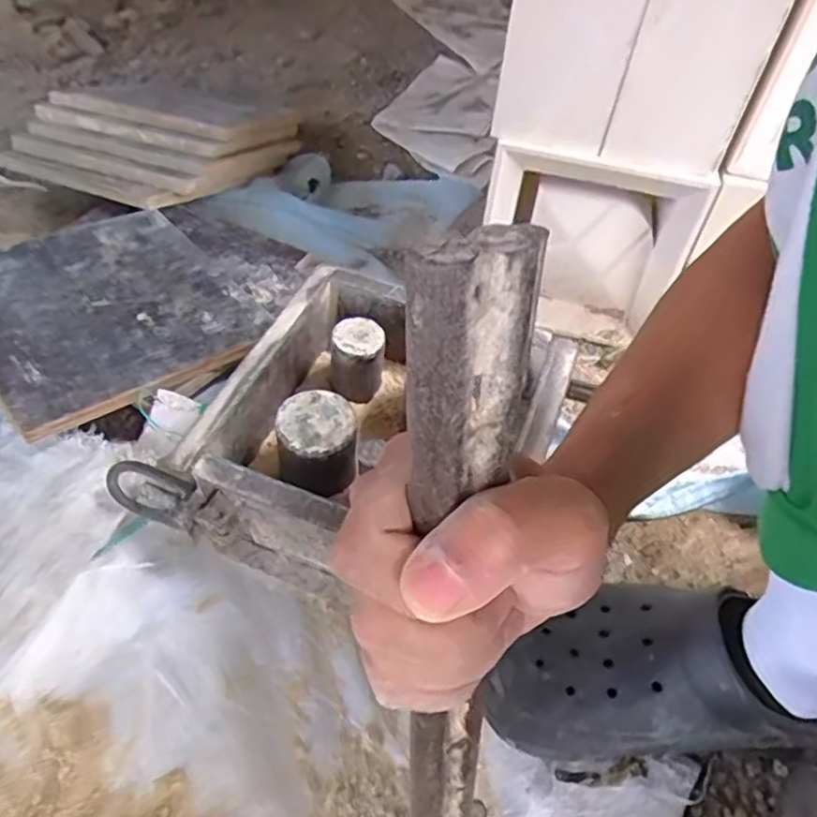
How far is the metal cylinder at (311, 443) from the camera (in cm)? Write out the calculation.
Edges: (319, 389), (319, 496)
True size ~ 8.0 cm
Size in the image = 496 - 389 = 107 px
Focal length ~ 650 px
Distance from the camera = focal length * true size / size in the image = 650 * 8.0 / 107 = 48.6 cm
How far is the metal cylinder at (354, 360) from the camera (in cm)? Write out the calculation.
Edges: (359, 316), (353, 402)
True size ~ 7.3 cm
Size in the image = sqrt((359 - 353)**2 + (402 - 316)**2) = 86 px
Distance from the camera = focal length * true size / size in the image = 650 * 7.3 / 86 = 55.2 cm
